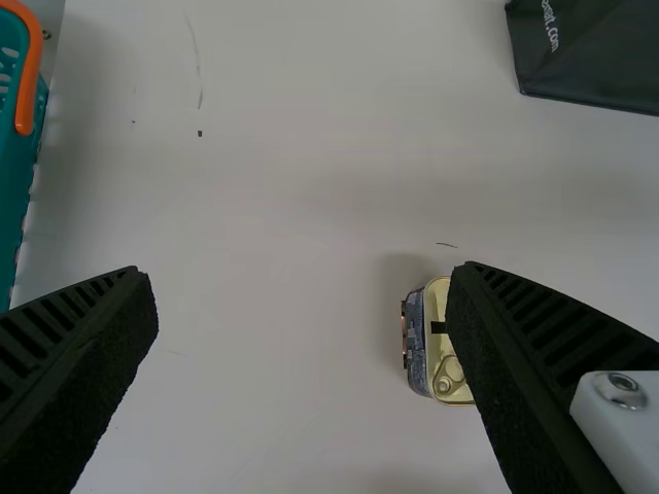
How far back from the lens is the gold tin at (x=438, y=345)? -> 312 millimetres
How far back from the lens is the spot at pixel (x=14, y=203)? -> 293 millimetres
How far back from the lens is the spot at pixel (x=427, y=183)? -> 409 millimetres
